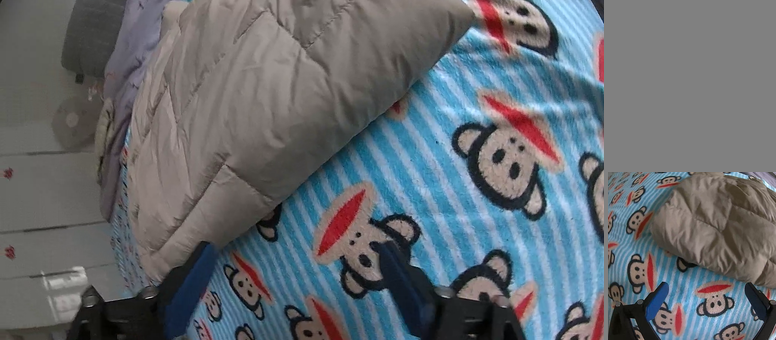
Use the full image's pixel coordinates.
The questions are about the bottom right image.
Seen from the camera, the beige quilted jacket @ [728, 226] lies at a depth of 11.8 cm.
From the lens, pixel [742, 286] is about 15.9 cm away.
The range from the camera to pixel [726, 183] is 12.6 cm.
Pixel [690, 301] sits 15.4 cm from the camera.
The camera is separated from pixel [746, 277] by 11.1 cm.
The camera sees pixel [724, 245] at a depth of 11.5 cm.
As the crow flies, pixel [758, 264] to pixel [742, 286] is 8.3 cm.
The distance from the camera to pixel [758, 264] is 9.8 cm.
